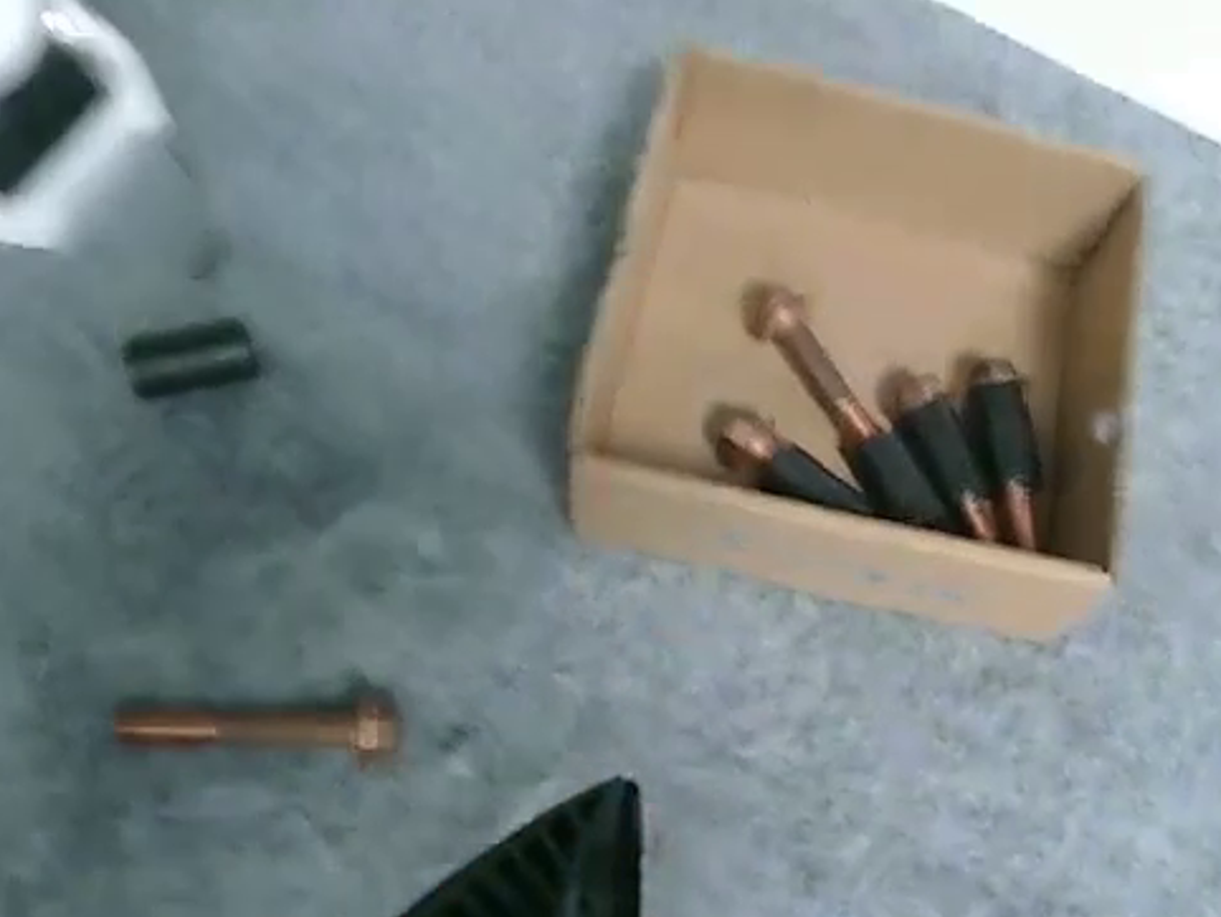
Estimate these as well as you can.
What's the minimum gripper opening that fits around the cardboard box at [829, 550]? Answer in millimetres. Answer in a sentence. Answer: The cardboard box at [829, 550] is roughly 158 millimetres across.
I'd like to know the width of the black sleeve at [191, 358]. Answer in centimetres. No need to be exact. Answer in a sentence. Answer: The span of the black sleeve at [191, 358] from edge to edge is 2 centimetres.
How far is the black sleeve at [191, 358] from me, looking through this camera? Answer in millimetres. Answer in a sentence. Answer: From the viewpoint of this photo, the black sleeve at [191, 358] is 335 millimetres away.
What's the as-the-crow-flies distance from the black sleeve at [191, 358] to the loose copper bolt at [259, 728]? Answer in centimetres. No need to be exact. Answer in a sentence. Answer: Taking depth into account, the black sleeve at [191, 358] and the loose copper bolt at [259, 728] are 11 centimetres apart.
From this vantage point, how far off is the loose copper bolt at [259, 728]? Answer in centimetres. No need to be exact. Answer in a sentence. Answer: Measured from the camera, the loose copper bolt at [259, 728] is 31 centimetres away.
